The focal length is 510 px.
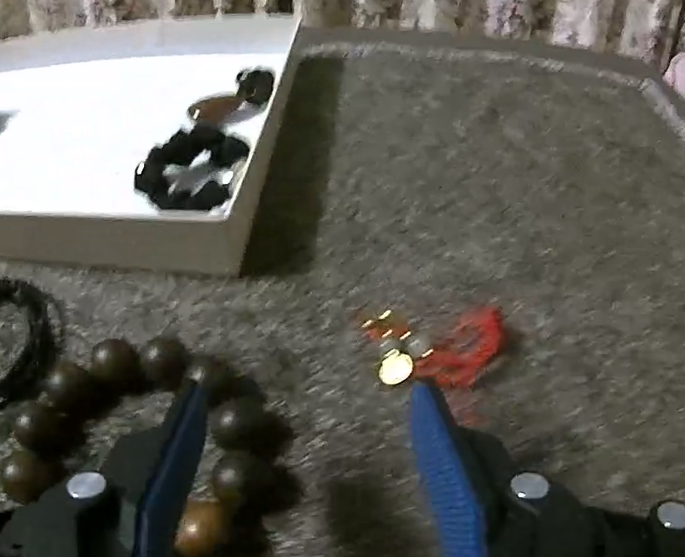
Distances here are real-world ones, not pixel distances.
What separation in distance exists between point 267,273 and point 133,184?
8.7cm

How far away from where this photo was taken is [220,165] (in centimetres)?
26.6

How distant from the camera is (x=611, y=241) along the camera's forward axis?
0.775ft

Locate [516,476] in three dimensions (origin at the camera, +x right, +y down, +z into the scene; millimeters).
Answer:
(30, 34, 81)

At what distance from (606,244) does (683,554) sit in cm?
20.3

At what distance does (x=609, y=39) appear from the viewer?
136.0 centimetres

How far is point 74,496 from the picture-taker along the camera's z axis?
69mm

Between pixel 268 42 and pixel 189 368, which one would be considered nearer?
pixel 189 368

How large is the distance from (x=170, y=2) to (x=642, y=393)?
5.003 feet

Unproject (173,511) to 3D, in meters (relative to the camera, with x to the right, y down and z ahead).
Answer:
(-0.028, 0.040, 0.078)

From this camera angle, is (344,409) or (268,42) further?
(268,42)

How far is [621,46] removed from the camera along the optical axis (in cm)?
136.9

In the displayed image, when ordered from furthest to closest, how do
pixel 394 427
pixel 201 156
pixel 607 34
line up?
pixel 607 34
pixel 201 156
pixel 394 427

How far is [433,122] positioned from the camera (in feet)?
1.014

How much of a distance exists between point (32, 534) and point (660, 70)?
6.042 ft

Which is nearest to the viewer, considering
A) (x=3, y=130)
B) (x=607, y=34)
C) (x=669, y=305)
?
(x=669, y=305)

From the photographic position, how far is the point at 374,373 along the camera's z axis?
18.4 cm

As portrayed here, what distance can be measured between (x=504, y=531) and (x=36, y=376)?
180 millimetres

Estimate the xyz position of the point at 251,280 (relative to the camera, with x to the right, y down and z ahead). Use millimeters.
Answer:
(-38, 1, 215)

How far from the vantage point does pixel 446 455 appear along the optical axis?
0.090 meters

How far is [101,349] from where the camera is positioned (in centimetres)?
17.0

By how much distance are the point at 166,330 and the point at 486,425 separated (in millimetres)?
126

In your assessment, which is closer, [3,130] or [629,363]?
[629,363]
